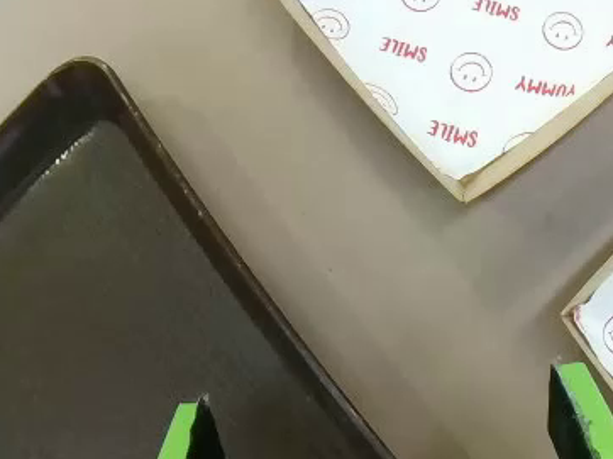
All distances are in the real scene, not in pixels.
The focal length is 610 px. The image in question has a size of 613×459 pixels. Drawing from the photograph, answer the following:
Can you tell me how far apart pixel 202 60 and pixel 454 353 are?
170 millimetres

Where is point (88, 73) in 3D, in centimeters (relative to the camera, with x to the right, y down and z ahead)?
(-10.2, -7.0, 26.7)

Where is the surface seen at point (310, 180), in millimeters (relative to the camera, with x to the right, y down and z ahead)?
(2, -20, 255)

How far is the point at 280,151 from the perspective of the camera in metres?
0.259

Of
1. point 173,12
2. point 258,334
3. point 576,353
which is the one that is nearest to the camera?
point 576,353

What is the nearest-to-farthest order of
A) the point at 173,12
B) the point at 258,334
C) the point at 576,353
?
the point at 576,353 < the point at 258,334 < the point at 173,12

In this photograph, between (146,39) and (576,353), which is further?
(146,39)

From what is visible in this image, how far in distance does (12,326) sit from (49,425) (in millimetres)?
52

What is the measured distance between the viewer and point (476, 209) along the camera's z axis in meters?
0.238

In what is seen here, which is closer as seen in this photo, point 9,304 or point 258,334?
point 258,334

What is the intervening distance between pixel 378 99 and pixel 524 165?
6.6 centimetres

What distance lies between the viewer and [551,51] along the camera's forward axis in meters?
0.235

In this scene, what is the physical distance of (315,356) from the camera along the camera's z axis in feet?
0.811

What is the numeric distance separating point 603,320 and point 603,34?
121 mm

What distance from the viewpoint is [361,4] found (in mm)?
254

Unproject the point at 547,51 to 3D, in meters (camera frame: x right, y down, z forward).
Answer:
(0.100, -0.074, 0.235)

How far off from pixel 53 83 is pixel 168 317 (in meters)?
0.123

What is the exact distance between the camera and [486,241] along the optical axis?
236 millimetres

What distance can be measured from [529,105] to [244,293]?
0.140 meters

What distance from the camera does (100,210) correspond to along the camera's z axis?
0.273 m

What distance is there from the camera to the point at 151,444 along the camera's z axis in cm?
25.5

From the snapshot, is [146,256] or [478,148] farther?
[146,256]

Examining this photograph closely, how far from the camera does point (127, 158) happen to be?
274 mm
